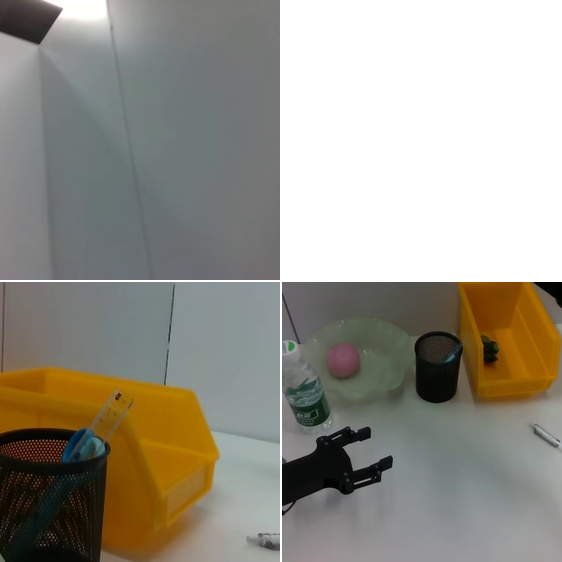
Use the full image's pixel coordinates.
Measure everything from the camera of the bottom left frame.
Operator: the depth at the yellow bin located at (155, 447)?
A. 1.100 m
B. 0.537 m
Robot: B
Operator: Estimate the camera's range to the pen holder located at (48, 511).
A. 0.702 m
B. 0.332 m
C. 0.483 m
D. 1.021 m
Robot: B
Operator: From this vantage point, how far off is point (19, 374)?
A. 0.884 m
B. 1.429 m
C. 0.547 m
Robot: C
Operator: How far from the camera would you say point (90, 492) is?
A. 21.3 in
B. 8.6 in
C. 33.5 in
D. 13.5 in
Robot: D
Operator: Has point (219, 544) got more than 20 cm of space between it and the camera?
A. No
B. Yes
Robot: B
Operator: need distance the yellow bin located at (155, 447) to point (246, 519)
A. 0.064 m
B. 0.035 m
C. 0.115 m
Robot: C
